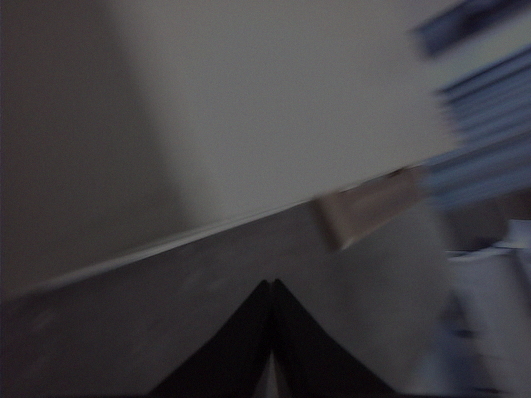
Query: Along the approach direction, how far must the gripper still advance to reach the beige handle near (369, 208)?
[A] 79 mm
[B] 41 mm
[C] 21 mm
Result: A
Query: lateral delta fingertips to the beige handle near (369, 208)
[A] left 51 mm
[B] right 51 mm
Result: B
